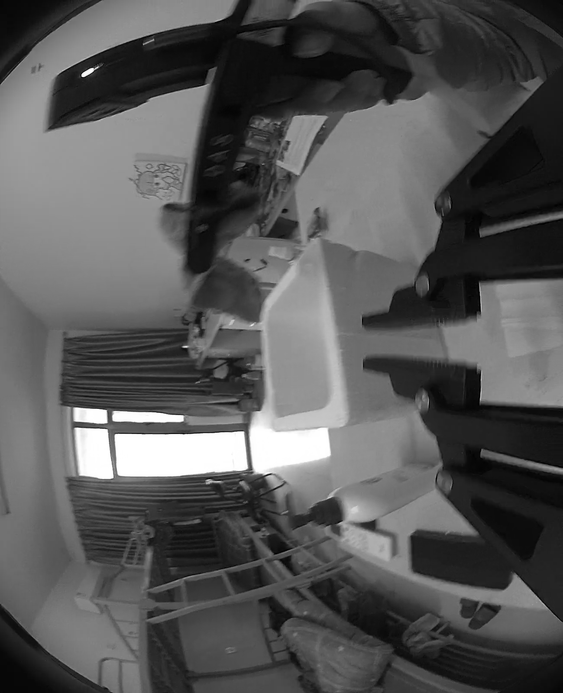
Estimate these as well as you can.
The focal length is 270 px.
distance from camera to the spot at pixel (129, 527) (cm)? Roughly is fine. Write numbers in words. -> two hundred thirty centimetres
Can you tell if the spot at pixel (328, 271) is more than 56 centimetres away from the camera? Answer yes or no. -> no
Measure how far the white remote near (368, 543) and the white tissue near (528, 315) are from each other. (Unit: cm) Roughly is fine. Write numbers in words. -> forty centimetres
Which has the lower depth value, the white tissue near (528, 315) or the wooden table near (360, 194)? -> the white tissue
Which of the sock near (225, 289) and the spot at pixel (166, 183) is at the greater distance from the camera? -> the spot at pixel (166, 183)
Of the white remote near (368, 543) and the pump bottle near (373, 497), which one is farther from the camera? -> the white remote
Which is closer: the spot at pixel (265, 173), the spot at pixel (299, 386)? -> the spot at pixel (299, 386)
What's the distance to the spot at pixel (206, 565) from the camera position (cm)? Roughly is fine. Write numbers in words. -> two hundred fifty-four centimetres
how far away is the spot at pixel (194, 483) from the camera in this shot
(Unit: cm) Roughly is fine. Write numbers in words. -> two hundred ninety-seven centimetres
